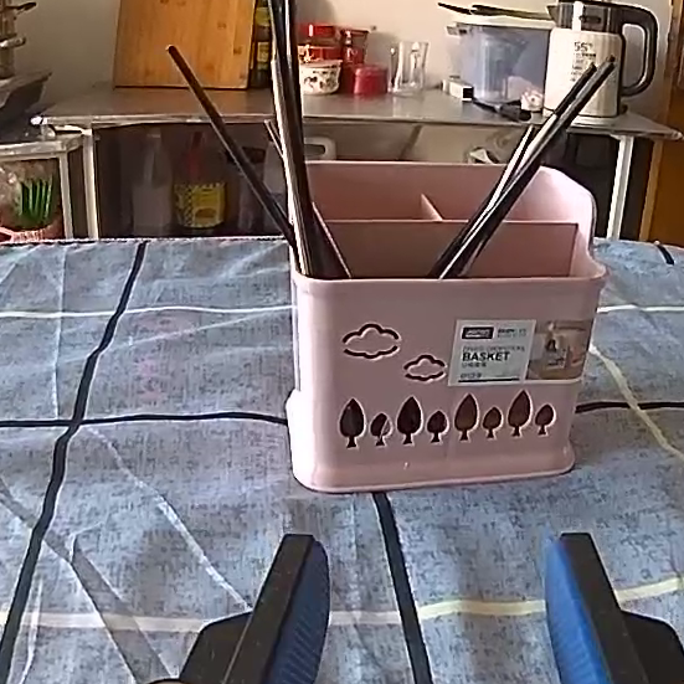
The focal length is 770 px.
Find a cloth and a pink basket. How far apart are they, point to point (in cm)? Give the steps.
Cloth: at (62, 421), depth ≈ 39.0 cm
Pink basket: at (421, 381), depth ≈ 35.9 cm
Difference across the image ≈ 20.5 cm
Depth difference = 39.0 - 35.9 = 3.1 cm
Total distance = sqrt(difference across the image^2 + depth difference^2) = sqrt(20.5^2 + 3.1^2) = 20.7 cm
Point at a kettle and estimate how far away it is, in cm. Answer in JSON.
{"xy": [586, 35], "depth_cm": 130.5}
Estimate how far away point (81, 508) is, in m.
0.329
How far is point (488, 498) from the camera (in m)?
0.370
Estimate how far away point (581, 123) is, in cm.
134.0
